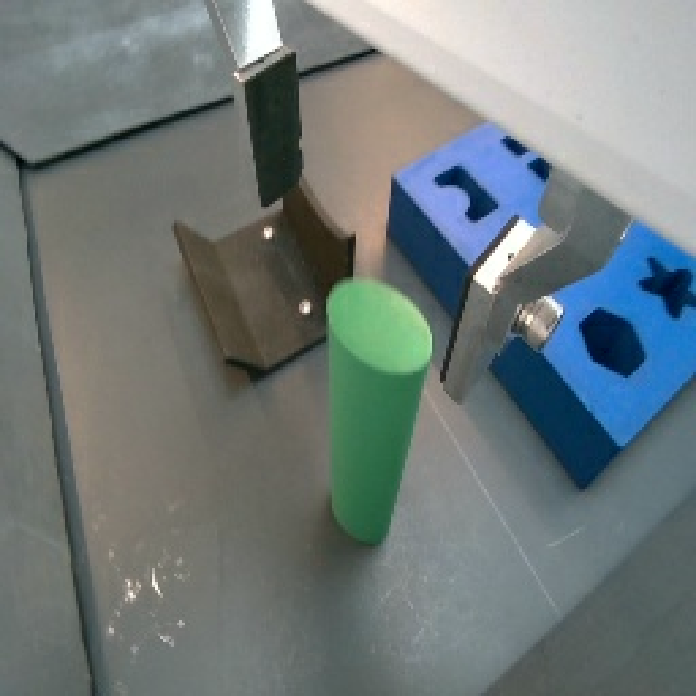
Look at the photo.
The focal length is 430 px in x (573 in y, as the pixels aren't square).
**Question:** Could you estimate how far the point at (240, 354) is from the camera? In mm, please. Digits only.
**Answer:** 306

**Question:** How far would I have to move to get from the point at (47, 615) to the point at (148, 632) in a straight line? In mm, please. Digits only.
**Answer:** 53

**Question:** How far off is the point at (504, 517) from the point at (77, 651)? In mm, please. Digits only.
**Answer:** 262

